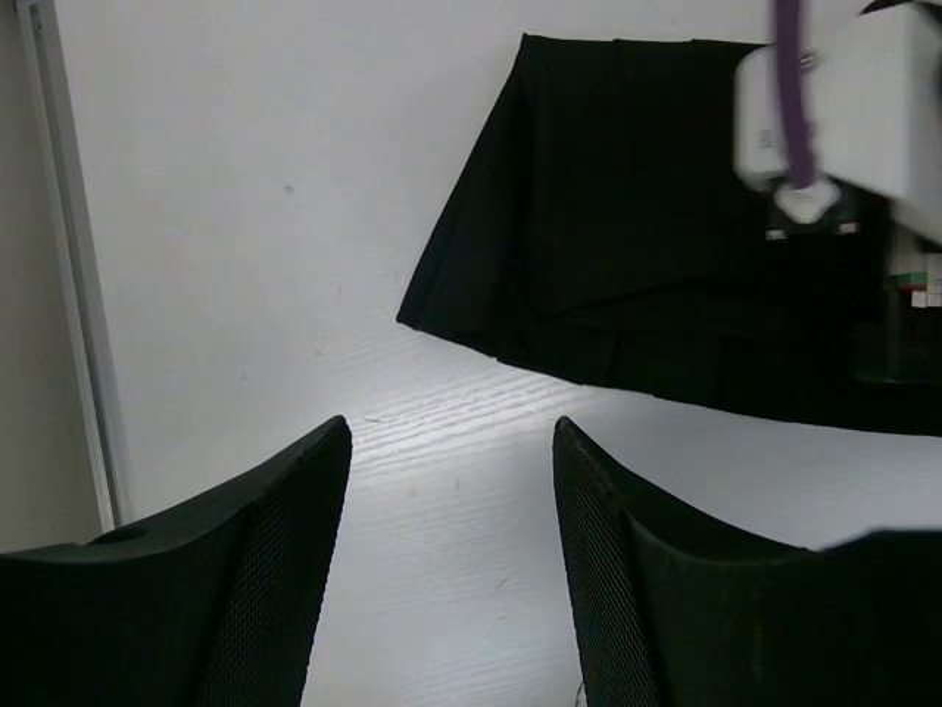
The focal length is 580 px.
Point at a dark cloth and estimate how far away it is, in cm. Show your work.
Pixel: (599, 254)
Endpoints: (665, 397), (733, 43)
Size in pixels = √((733 - 665)² + (397 - 43)²) = 360 px
Actual size ≈ 22.1 cm
Distance from the camera = focal length · actual size / size in pixels = 580 · 22.1 / 360 = 35.6 cm
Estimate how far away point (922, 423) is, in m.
0.313
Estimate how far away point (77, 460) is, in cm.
42.1
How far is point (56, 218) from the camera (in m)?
0.435
